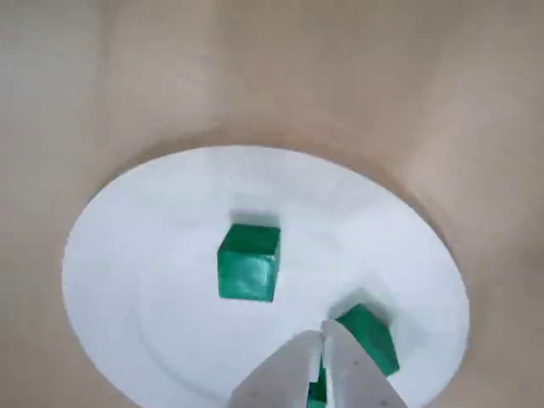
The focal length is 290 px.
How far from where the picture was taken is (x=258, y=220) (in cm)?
13.2
